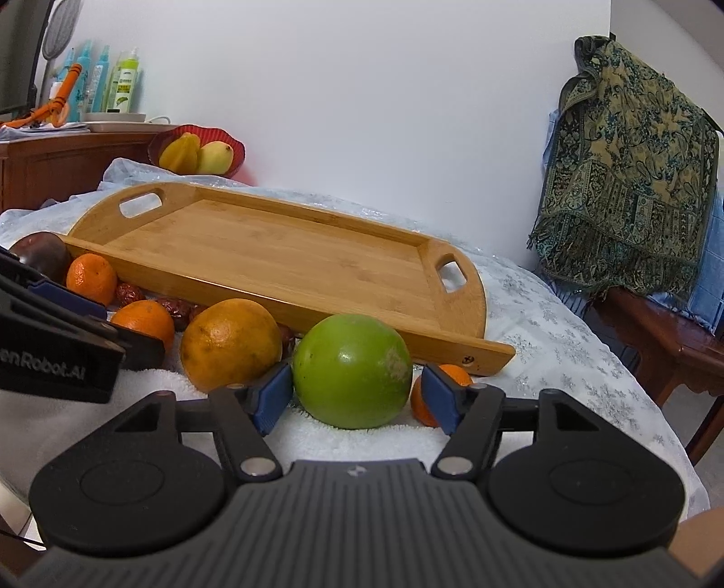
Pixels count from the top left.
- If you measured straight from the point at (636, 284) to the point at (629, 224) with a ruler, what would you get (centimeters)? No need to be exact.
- It comes to 14 cm.
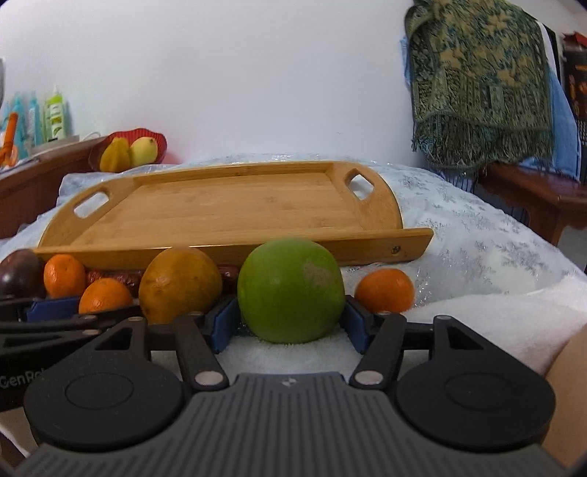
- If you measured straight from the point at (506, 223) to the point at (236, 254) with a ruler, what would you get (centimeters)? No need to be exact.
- It comes to 34 cm.
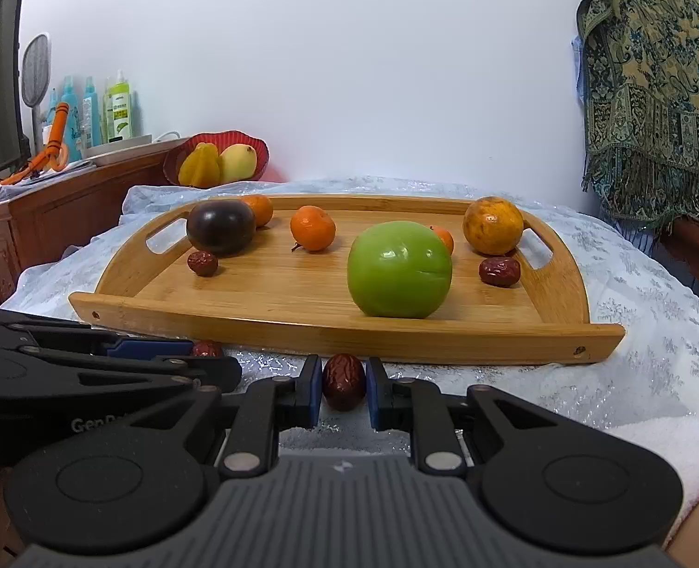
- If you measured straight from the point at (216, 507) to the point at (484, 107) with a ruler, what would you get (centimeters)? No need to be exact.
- It comes to 76 cm.
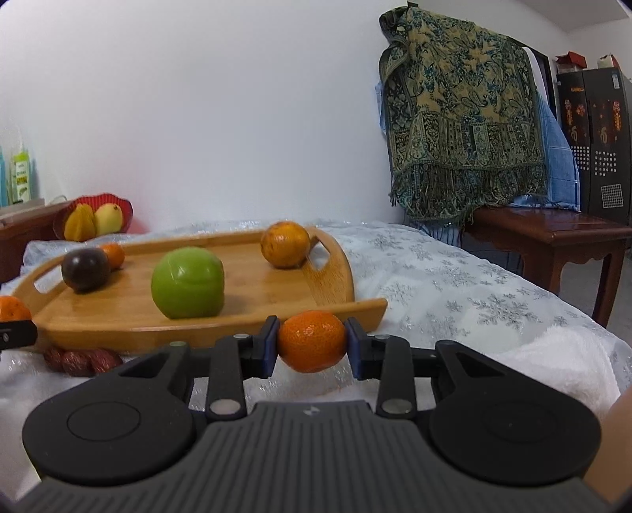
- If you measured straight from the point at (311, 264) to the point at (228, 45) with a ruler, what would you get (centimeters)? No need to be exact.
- It comes to 69 cm.
